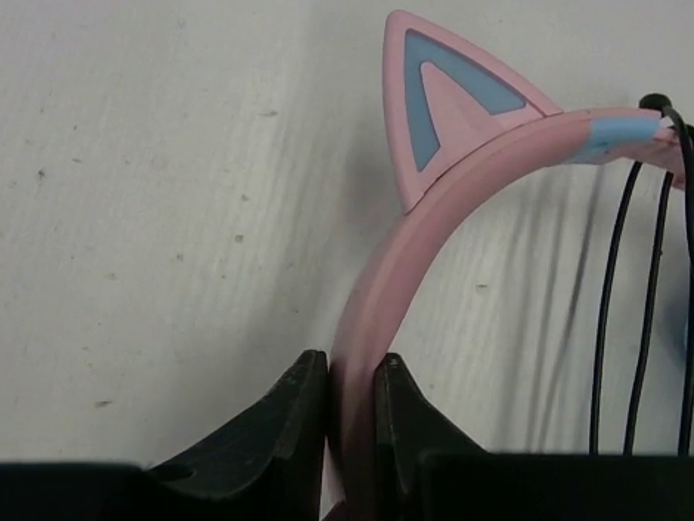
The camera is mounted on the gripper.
[request] Please tell me the depth of pixel (214, 421) as seen from the camera. Use m. Roughly is fine.
[reply] Around 0.17 meters.
[request] Camera-to-pixel (306, 290) range in m? Roughly is fine.
[reply] Around 0.18 meters.
[request] Please tell me the depth of pixel (47, 228) as seen from the camera. Use m. Roughly is fine.
[reply] Around 0.17 meters.
